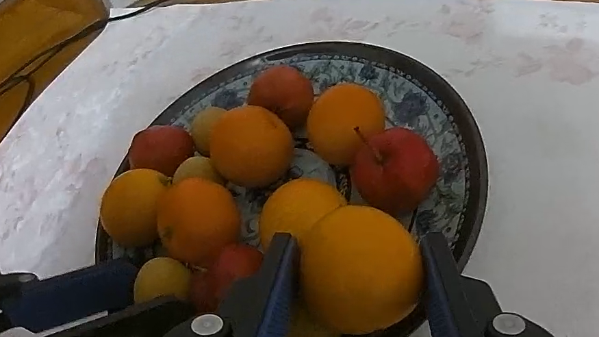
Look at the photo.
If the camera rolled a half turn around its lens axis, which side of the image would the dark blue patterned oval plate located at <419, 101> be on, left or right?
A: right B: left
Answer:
B
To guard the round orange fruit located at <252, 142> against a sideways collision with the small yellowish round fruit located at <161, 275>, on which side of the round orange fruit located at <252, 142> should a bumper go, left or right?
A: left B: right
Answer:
A
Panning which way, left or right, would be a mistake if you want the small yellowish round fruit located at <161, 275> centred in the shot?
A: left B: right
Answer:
B
